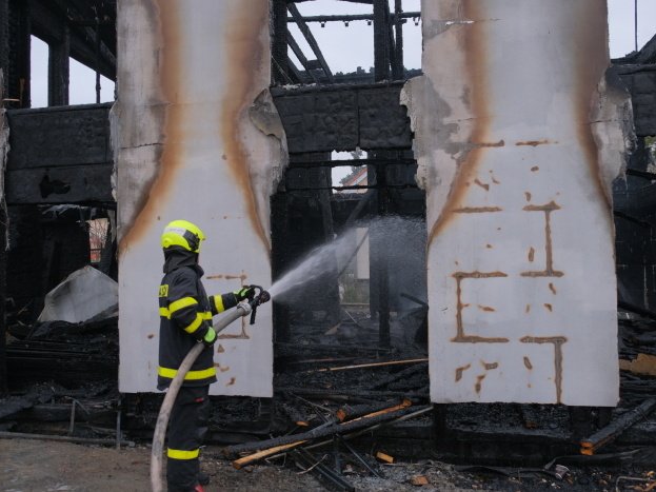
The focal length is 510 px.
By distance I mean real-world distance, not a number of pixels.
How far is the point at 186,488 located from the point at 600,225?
13.0 ft

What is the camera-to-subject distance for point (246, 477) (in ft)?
14.7

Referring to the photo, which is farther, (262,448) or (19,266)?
(19,266)

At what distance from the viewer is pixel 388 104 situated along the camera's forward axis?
4969mm

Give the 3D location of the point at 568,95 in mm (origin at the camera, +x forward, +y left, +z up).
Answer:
(4530, -2097, 1315)

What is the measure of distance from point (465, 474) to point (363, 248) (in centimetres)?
1945

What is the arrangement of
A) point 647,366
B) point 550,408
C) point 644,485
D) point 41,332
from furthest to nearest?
point 41,332, point 647,366, point 550,408, point 644,485

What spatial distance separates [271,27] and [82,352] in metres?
5.20

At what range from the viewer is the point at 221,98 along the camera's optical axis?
507cm

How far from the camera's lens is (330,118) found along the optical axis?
5.11 metres

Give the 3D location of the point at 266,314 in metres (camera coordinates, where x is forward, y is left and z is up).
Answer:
(4.99, 0.60, -0.67)

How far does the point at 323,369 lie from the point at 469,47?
14.6ft

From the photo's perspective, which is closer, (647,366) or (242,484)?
(242,484)

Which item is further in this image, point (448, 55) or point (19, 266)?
point (19, 266)

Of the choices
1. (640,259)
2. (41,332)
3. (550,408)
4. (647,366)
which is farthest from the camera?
(640,259)

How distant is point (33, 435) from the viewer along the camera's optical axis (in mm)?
5250

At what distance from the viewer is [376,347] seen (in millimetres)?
8525

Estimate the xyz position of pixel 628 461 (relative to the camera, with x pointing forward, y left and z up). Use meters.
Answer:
(4.59, -2.65, -1.91)

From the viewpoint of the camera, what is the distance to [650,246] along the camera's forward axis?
11715mm

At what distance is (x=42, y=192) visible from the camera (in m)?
5.67

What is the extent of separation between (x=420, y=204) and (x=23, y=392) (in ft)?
31.3

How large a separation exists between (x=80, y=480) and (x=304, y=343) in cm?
499

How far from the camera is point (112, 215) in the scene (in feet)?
32.3
